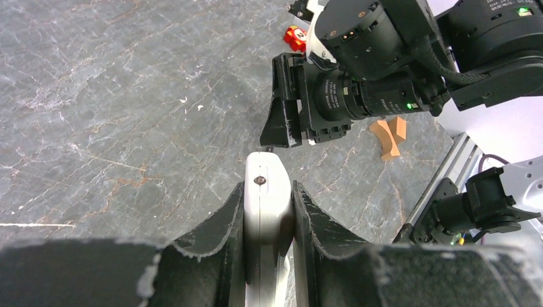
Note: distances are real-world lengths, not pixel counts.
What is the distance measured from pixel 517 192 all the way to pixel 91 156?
0.553 meters

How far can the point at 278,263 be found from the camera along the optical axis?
0.354 feet

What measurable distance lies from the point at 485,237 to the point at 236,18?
2.097 feet

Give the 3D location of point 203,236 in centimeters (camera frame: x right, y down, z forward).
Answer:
(-2.0, 2.3, 7.7)

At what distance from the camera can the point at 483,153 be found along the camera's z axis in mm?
702

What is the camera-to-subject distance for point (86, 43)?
1.204 ft

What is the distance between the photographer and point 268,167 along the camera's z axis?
0.120m

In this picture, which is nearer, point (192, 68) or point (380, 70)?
point (380, 70)

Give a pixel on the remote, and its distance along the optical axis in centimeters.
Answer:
(269, 220), 10.3 centimeters

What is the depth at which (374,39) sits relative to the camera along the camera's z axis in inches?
7.37

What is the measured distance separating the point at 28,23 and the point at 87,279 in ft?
1.522

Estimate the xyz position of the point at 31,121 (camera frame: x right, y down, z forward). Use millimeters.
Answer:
(-270, -35, 301)

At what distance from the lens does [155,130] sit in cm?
35.8

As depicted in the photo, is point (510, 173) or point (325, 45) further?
point (510, 173)

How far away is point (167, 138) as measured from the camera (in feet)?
1.184

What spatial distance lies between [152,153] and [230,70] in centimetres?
19.5

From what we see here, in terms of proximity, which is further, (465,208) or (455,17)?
(465,208)

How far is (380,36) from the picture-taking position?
7.33 inches
